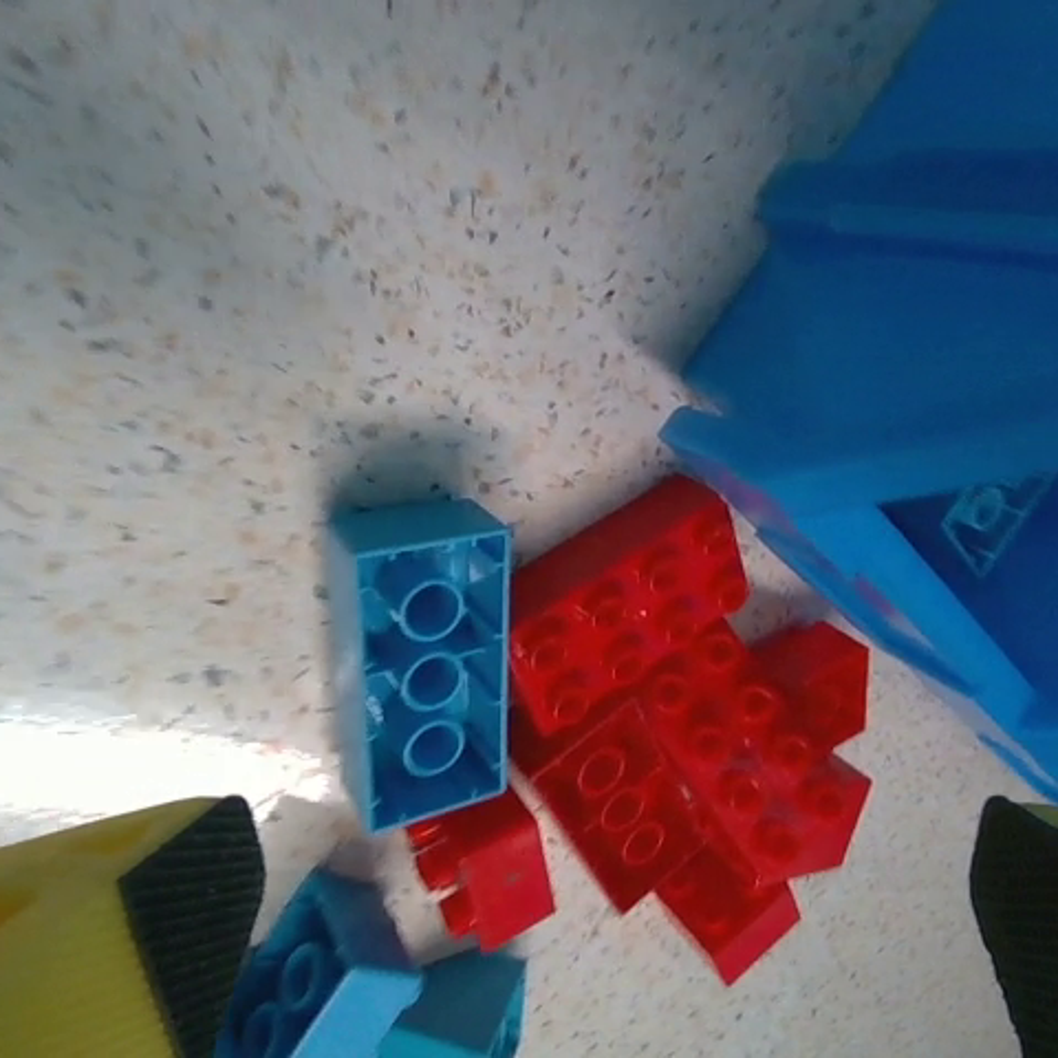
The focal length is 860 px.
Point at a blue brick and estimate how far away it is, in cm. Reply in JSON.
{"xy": [322, 990], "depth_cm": 17.8}
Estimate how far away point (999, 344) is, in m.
0.140
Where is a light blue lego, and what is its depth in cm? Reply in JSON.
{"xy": [419, 571], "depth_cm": 16.2}
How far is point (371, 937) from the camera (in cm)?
18.9
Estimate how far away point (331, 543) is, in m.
0.167
